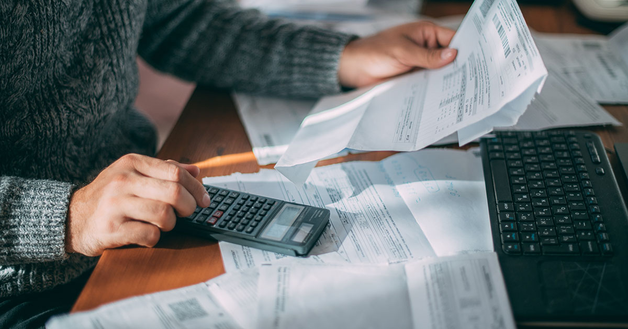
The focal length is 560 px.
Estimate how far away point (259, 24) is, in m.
0.730
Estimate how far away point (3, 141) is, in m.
0.548
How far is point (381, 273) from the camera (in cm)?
46.3
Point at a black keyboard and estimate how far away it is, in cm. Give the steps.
Pixel: (548, 193)
Endpoints: (492, 137), (611, 254)
Size in pixels = sqrt((611 - 492)^2 + (254 - 137)^2) = 167 px
Physical size: about 15.6 cm
Depth = focal length * physical size / size in pixels = 560 * 15.6 / 167 = 52.3 cm
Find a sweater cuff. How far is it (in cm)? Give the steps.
Pixel: (314, 62)
Endpoints: (296, 94), (332, 31)
Size in pixels = sqrt((332 - 296)^2 + (94 - 31)^2) = 73 px
Physical size: about 9.3 cm
Depth = focal length * physical size / size in pixels = 560 * 9.3 / 73 = 71.3 cm
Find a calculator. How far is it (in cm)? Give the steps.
Pixel: (257, 221)
Endpoints: (178, 218), (323, 229)
Size in pixels = sqrt((323 - 178)^2 + (229 - 218)^2) = 145 px
Physical size: about 13.1 cm
Depth = focal length * physical size / size in pixels = 560 * 13.1 / 145 = 50.6 cm
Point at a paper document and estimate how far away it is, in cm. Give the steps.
Pixel: (379, 209)
Endpoints: (220, 242), (484, 202)
Size in pixels = sqrt((484 - 220)^2 + (242 - 202)^2) = 267 px
Physical size: about 25.6 cm
Depth = focal length * physical size / size in pixels = 560 * 25.6 / 267 = 53.7 cm
